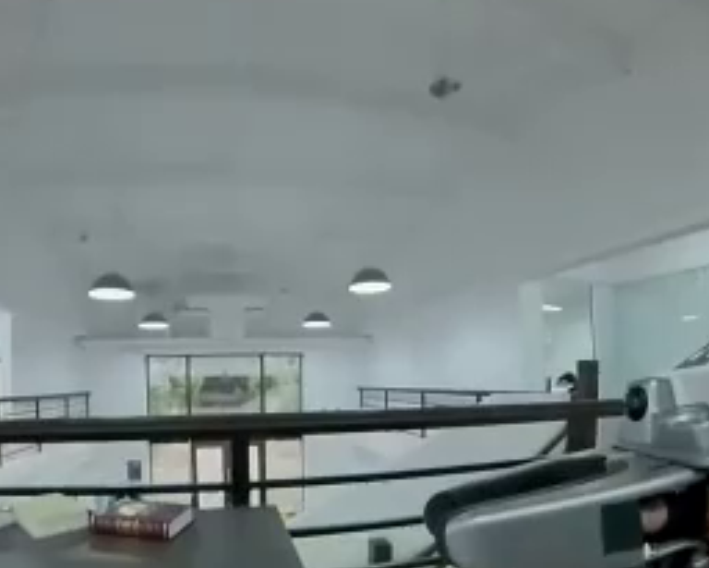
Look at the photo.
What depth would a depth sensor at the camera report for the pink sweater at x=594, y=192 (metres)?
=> I can't tell, because I don't see any pink sweater.
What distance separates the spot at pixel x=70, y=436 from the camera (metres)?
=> 1.051 metres
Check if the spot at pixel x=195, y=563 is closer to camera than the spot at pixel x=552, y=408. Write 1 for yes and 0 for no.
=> 1
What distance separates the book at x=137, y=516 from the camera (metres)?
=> 0.817 metres
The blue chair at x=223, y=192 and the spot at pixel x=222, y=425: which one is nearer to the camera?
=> I'd need a view that shows the blue chair, and this one doesn't.
